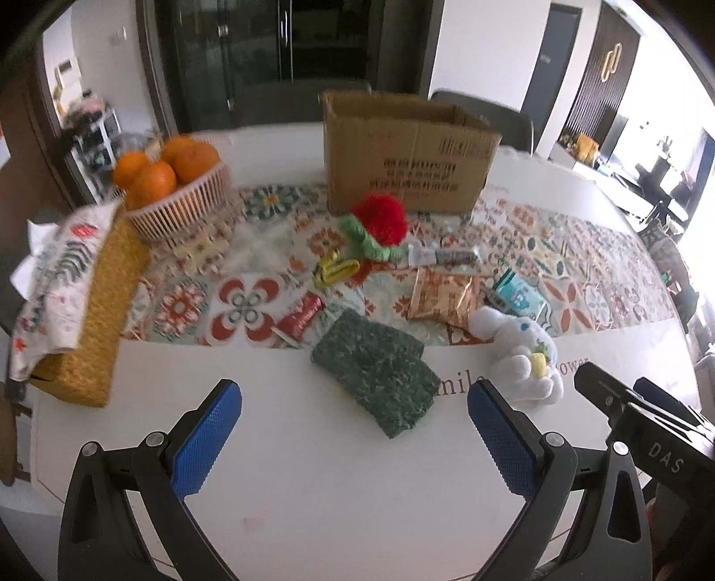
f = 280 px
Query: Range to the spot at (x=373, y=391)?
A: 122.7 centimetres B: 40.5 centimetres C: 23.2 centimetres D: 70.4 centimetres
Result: C
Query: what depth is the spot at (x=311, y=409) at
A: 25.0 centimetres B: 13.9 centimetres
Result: A
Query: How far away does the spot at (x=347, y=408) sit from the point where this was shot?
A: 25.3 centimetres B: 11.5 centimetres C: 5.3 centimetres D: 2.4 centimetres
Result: A
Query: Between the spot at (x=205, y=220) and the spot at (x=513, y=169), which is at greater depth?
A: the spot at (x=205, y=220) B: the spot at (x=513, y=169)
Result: B
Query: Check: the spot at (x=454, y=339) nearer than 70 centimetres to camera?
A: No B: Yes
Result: B
